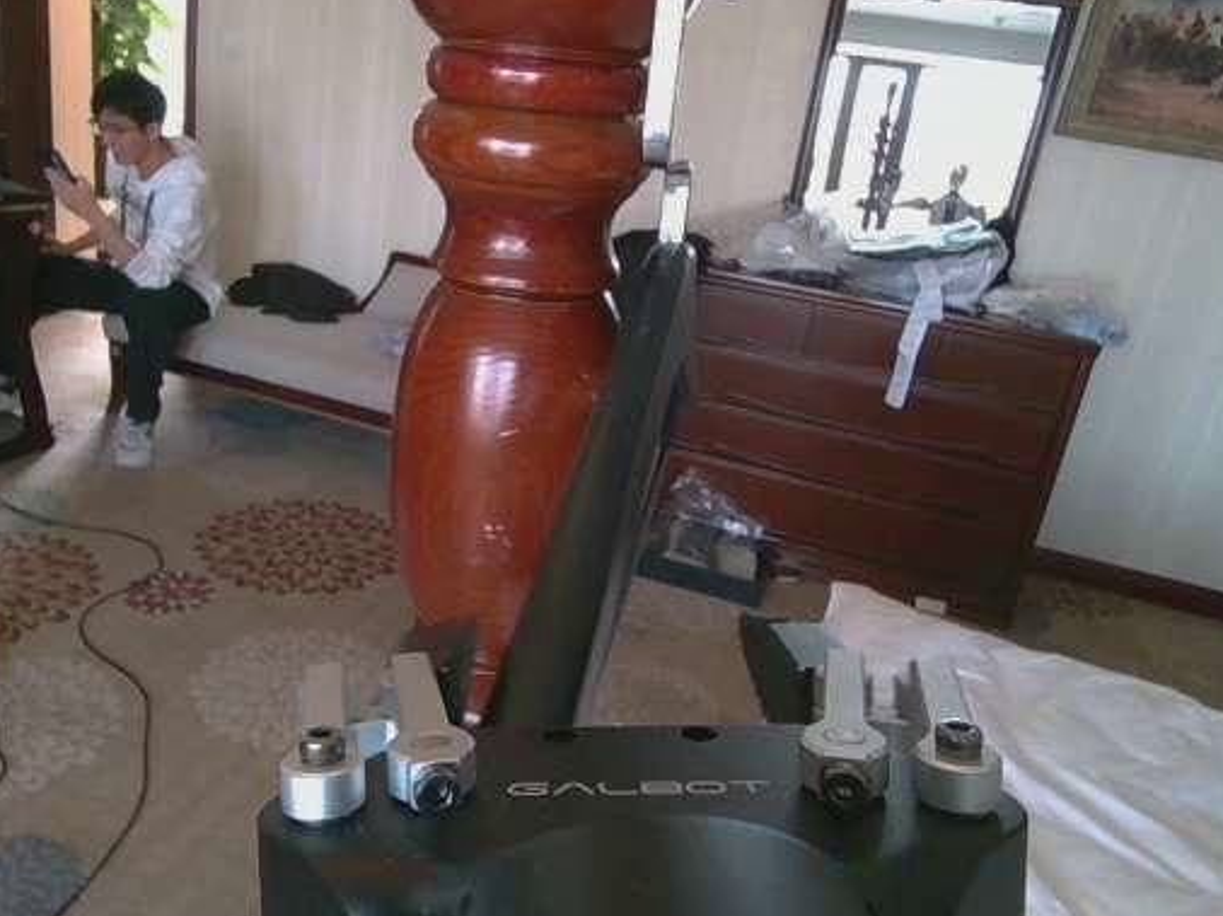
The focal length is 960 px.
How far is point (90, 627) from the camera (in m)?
2.197
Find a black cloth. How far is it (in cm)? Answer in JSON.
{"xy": [288, 291], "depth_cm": 367.6}
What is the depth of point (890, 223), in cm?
306.6
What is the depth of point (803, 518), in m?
2.962
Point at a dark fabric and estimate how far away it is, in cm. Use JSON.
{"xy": [66, 281], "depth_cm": 309.1}
